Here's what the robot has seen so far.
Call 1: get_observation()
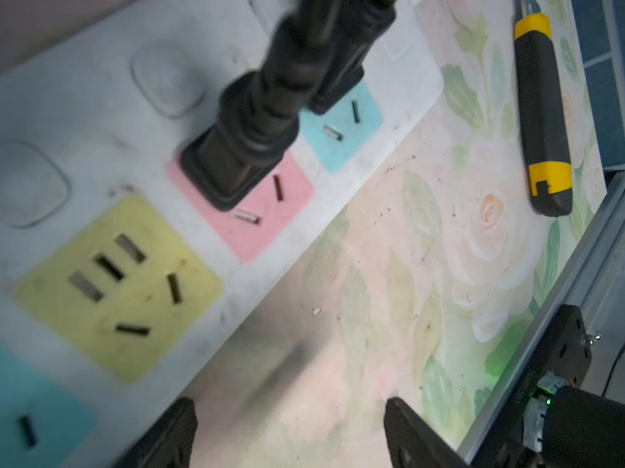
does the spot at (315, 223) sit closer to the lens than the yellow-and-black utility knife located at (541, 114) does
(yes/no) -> Yes
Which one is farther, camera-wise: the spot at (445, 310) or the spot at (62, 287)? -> spot at (445, 310)
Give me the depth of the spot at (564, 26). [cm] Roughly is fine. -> 26
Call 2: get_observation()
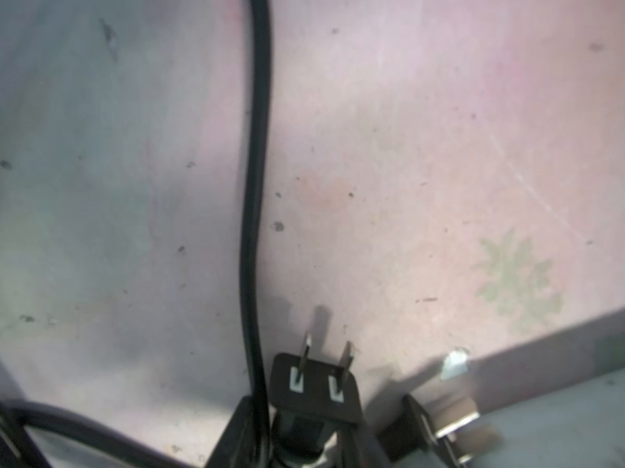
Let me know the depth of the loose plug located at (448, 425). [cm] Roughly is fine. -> 9
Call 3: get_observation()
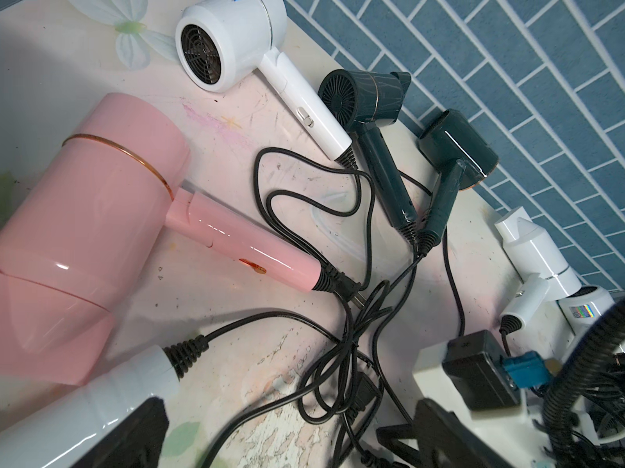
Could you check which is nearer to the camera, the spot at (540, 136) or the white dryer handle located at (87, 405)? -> white dryer handle located at (87, 405)
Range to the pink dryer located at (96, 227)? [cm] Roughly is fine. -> 13
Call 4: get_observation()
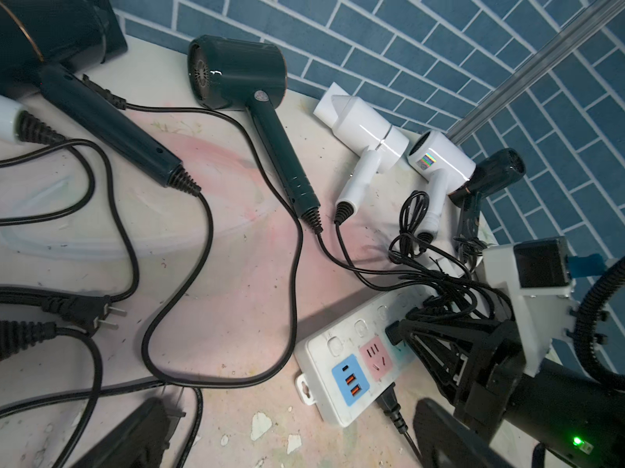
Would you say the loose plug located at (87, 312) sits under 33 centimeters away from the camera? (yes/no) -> Yes
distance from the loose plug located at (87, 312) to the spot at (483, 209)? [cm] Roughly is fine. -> 80
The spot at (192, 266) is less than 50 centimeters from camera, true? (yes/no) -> Yes
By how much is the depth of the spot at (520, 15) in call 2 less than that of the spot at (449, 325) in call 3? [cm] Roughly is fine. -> 29
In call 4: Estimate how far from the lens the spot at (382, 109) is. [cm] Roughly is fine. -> 60
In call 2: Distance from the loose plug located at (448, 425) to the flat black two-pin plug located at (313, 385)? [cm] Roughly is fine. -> 5
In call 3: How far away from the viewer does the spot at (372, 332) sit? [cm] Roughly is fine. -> 28
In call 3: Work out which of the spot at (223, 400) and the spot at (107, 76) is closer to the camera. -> spot at (223, 400)
